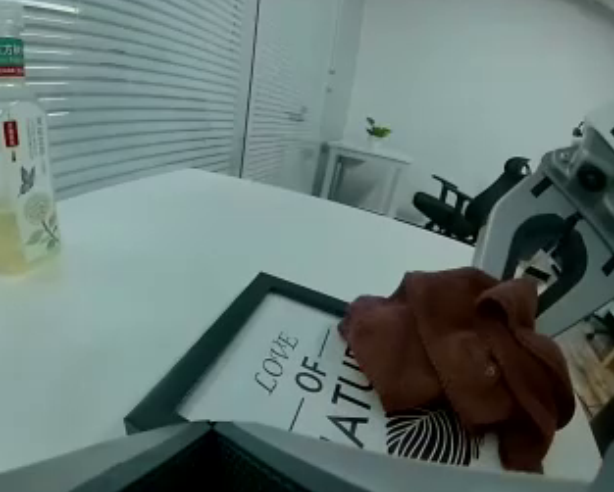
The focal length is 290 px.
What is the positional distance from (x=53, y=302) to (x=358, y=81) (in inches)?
125.19

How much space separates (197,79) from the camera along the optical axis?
597 mm

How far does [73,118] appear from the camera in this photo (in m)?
0.329

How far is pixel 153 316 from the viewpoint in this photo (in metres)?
0.162

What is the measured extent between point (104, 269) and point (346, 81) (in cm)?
273.2

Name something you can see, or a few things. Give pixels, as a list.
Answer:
- cloth (463, 359)

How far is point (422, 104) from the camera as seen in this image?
284.2 cm

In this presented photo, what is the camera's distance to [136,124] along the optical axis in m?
0.461

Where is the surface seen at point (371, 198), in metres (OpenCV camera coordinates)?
(0.613, -0.443, 2.895)

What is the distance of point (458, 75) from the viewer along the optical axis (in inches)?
107.84

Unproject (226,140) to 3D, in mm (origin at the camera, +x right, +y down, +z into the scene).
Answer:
(-217, -309, 815)

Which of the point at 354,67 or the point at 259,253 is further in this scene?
the point at 354,67

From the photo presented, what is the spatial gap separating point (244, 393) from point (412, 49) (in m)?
3.374

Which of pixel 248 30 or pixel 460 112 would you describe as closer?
pixel 248 30

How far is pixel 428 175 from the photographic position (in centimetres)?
301.1

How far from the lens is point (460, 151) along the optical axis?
2.928m

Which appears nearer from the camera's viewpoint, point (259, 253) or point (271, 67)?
point (259, 253)

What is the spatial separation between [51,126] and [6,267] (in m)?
0.259
